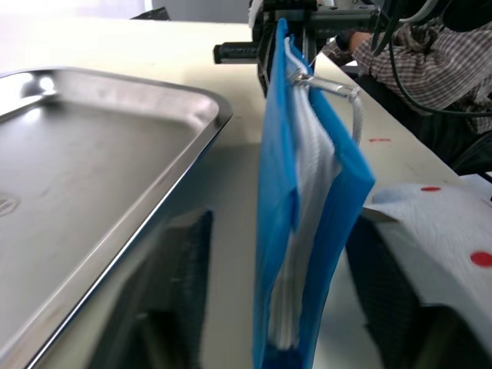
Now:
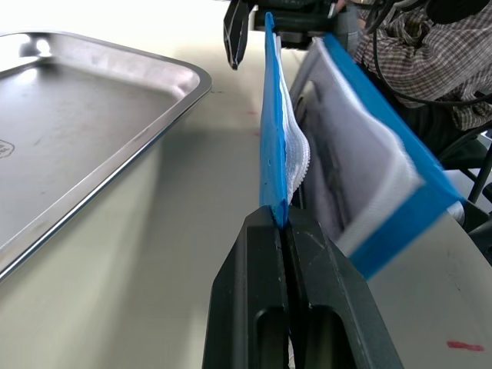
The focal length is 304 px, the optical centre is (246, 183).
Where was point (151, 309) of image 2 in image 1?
out of view
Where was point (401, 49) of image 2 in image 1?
[410, 57]
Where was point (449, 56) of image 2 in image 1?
[462, 60]
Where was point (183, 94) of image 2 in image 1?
[201, 123]
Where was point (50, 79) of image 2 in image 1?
[55, 118]
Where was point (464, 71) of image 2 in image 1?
[479, 73]
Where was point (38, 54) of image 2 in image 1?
[41, 92]
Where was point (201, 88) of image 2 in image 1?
[221, 116]
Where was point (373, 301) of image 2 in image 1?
on the gripper
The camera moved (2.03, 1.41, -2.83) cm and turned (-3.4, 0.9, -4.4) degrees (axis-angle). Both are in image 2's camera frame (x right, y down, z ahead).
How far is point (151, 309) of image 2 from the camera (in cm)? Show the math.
Same point in image 1: out of view, so can't triangulate
Depth by eye ≈ 13.1 cm
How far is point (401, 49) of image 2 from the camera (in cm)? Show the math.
Same point in image 1: (410, 57)
Lens distortion: small
Without the rotation = (410, 57) rotated by (3.4, -0.9, 4.4) degrees = (418, 50)
Disparity in x = 418 - 401 = 17 px
Pixels from centre = 418 - 246 = 172 px
Depth = (focal length · move right - pixels from centre · move ahead) / disparity = (304 · 2.03 - 172 · (-2.83)) / 17 = (617.12 - (-486.76)) / 17 = 1103.88 / 17 = 64.9 cm
